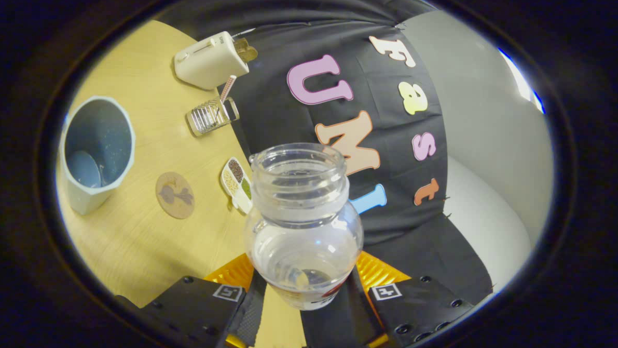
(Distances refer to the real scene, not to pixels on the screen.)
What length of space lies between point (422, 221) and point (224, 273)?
4.374 ft

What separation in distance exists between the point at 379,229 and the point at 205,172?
1.00m

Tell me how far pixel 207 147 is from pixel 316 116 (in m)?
0.57

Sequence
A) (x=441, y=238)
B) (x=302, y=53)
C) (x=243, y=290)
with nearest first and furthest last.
(x=243, y=290) < (x=302, y=53) < (x=441, y=238)

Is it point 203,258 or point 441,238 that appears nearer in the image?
point 203,258

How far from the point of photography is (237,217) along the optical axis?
0.38 m

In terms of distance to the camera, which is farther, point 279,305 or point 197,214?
point 279,305

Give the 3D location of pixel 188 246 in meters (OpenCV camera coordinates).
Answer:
(-0.182, 0.124, 0.186)

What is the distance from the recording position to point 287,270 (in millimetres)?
74

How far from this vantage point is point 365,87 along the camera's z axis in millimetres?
801

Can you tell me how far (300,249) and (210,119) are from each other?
371mm

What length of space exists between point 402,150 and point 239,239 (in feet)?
3.29

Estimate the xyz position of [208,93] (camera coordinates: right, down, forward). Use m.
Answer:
(-0.334, -0.312, 0.433)

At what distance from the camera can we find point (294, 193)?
66mm

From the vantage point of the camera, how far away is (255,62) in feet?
2.20

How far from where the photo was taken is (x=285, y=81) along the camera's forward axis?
2.393ft

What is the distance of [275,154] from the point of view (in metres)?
0.08

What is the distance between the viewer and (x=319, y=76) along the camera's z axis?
751mm

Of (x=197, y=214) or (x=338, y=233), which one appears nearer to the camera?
(x=338, y=233)

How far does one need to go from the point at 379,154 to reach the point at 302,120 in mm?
474

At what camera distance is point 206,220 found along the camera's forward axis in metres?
0.26

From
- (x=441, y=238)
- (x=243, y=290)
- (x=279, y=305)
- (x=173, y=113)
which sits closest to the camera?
(x=243, y=290)

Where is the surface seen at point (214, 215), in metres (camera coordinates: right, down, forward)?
(-0.189, 0.094, 0.293)
